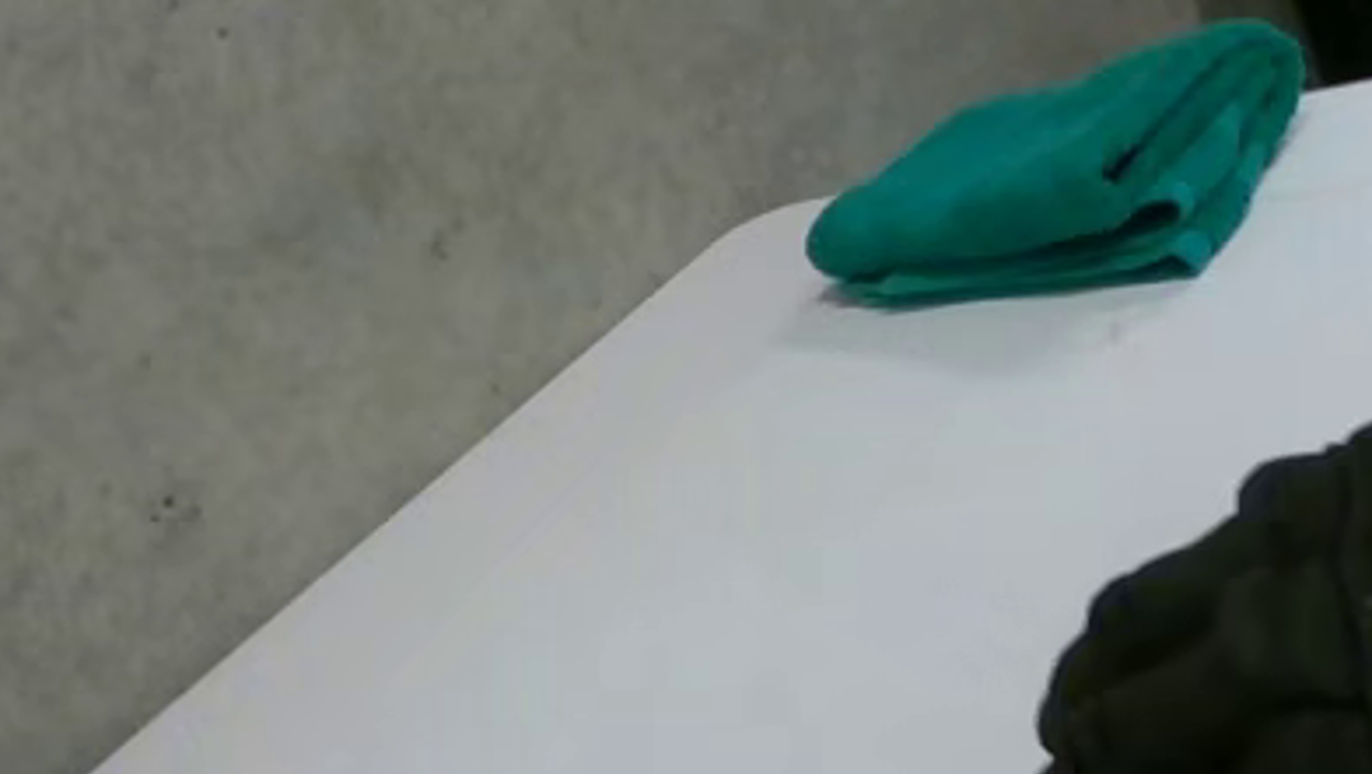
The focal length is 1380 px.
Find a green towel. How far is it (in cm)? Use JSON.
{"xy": [1072, 169], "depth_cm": 58.1}
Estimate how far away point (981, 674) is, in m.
0.401
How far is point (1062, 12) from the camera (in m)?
1.402
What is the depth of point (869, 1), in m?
1.142
